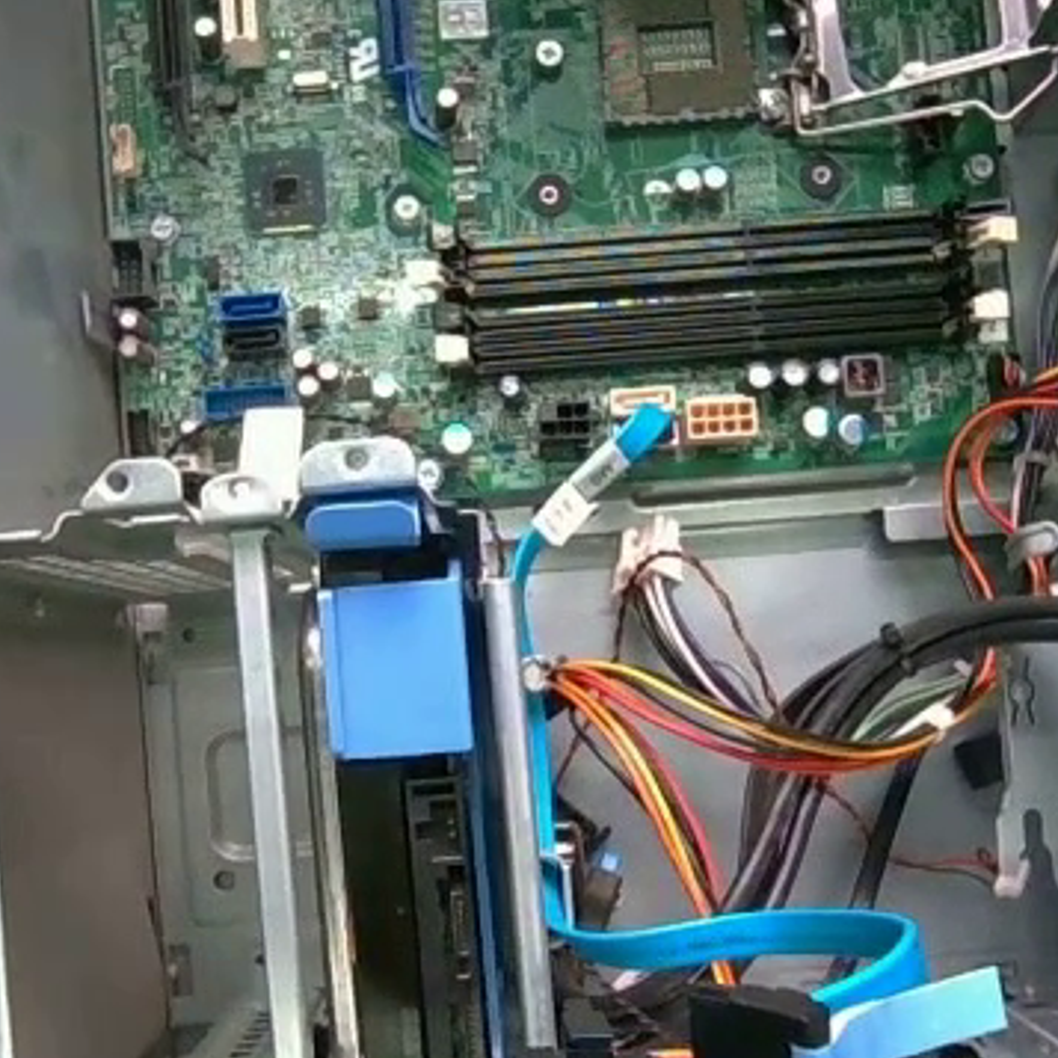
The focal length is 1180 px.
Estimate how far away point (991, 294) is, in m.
0.30
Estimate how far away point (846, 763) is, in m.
0.26
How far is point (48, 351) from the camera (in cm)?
27.2
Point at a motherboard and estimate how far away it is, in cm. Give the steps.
Pixel: (466, 185)
Endpoints: (111, 208), (994, 208)
Size in the image = 994 - 111 = 883 px
Physical size ≈ 23.7 cm
Distance = focal length * physical size / size in the image = 1180 * 23.7 / 883 = 31.7 cm
